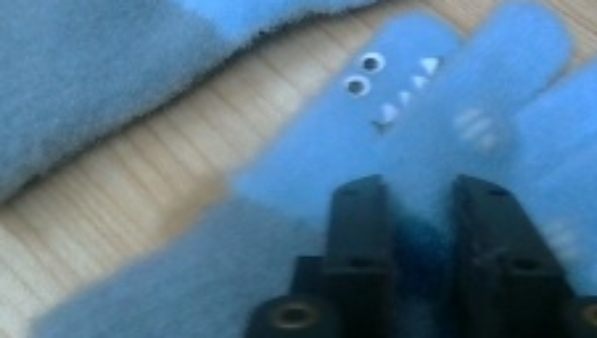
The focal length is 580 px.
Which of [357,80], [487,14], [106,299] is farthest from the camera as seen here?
[487,14]

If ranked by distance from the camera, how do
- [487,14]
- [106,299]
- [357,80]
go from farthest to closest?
1. [487,14]
2. [357,80]
3. [106,299]

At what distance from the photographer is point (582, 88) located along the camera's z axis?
0.11m

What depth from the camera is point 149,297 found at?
3.51 inches

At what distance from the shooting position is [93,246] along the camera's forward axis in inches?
4.71

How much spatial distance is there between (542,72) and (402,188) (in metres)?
0.04

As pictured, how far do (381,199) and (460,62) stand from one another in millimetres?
36

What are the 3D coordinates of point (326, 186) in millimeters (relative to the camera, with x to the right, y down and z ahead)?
(5, 3, 97)

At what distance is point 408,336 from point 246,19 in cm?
7.7

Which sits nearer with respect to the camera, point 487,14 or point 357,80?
point 357,80

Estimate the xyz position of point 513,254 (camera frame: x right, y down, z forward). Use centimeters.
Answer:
(2.8, 1.1, 7.1)

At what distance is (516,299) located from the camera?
6.8 cm

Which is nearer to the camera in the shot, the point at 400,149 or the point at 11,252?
the point at 400,149

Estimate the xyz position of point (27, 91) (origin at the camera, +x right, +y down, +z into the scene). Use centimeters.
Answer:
(-5.2, -1.5, 11.9)

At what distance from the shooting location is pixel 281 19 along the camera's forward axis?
0.431 ft

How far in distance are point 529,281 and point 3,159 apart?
0.10 metres

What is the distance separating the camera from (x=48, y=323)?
11.0cm

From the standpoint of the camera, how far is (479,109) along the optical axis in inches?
3.94

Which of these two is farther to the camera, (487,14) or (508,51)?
(487,14)

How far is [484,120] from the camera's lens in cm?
9.9

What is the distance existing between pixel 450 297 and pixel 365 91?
1.67 inches

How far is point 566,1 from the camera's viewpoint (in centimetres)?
13.8
